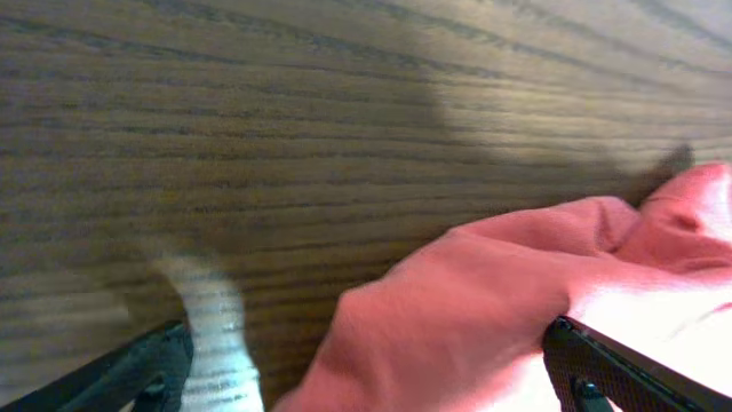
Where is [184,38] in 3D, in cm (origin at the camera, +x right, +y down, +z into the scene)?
(-4.6, -4.2, 9.1)

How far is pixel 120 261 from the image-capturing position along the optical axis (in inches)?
3.58

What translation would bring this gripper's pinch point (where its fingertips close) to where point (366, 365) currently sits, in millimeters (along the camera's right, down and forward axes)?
(0, 7, 0)

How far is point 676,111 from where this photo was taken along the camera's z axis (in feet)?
0.55

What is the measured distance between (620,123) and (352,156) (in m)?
0.12

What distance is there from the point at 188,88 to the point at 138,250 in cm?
4.2

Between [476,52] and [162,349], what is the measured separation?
0.12 meters

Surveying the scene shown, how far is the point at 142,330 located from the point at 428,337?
0.07 metres

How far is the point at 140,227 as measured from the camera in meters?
0.09

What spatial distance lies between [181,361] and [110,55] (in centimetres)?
7.5

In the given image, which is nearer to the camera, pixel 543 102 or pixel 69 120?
pixel 69 120

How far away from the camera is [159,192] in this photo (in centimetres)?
9.3

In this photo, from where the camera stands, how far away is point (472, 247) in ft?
0.37

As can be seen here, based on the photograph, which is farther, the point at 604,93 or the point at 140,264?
the point at 604,93

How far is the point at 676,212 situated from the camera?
149mm

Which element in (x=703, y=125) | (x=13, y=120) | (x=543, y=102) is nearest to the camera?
(x=13, y=120)

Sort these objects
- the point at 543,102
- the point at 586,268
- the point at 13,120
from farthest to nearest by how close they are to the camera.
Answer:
1. the point at 543,102
2. the point at 586,268
3. the point at 13,120

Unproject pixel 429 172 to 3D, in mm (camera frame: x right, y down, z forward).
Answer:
(20, -11, 122)

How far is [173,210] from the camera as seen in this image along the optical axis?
9.4 centimetres

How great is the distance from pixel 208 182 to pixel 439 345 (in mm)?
73

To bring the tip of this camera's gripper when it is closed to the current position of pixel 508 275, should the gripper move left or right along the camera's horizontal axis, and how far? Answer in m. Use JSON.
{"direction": "right", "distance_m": 0.040}

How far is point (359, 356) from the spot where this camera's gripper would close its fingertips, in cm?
0.5

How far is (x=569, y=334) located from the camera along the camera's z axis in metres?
0.09

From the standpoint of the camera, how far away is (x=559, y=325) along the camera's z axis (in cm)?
8.9

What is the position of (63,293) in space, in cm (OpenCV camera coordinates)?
(-7.2, 2.1, 8.7)

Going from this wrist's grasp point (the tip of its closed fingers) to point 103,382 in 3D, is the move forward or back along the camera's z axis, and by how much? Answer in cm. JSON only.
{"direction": "back", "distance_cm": 3.1}

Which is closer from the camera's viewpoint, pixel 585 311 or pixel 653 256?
pixel 585 311
